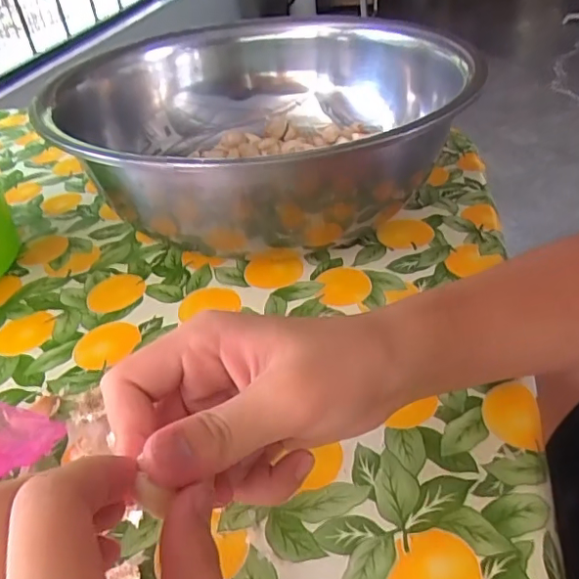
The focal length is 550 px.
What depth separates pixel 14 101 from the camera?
182.0 cm

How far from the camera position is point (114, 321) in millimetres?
417

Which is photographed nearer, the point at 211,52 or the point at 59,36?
the point at 211,52

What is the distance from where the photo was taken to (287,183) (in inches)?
15.51

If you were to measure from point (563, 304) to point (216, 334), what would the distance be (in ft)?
0.687

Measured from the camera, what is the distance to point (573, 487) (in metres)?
0.483

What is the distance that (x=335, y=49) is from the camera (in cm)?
61.9

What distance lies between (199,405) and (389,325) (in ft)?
0.316

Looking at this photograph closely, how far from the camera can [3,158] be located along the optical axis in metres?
0.673

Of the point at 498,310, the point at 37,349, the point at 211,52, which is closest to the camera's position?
the point at 498,310

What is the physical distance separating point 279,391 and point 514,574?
14.8 centimetres

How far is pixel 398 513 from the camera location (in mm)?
281

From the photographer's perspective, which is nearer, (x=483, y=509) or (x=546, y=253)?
(x=483, y=509)

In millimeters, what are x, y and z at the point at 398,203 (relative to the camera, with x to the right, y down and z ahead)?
(89, -70, 444)

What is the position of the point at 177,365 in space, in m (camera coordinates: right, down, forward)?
(-0.048, 0.033, 0.235)

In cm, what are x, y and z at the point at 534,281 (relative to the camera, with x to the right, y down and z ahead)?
(14.3, -0.5, 31.8)

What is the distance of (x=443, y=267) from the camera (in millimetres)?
438

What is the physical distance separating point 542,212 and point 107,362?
1708 mm

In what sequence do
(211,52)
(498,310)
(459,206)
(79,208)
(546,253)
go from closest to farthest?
(498,310) → (546,253) → (459,206) → (79,208) → (211,52)

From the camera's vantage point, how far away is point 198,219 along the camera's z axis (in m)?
0.415

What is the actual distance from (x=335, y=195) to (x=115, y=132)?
23.2 cm

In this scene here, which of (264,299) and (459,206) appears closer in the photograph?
(264,299)

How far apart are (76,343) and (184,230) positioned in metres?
0.116
